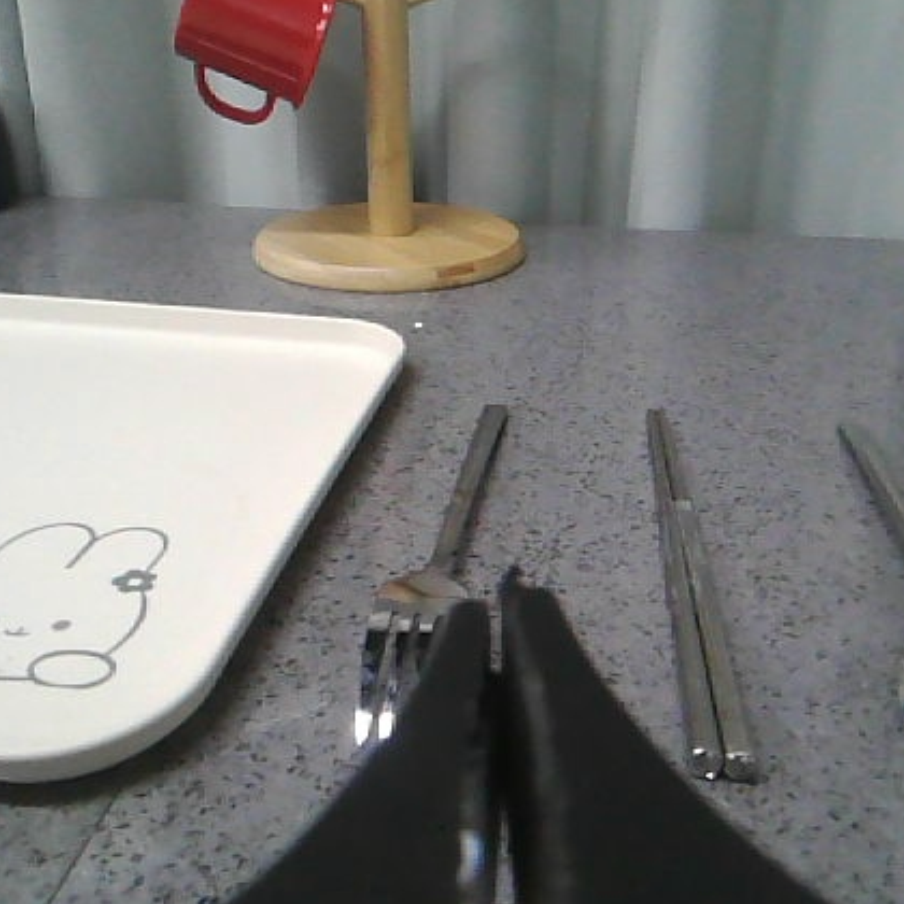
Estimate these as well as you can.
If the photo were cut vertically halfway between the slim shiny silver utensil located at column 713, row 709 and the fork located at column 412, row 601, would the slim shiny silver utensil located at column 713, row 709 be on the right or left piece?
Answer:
right
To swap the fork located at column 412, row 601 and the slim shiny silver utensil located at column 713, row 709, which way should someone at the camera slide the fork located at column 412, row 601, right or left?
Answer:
right
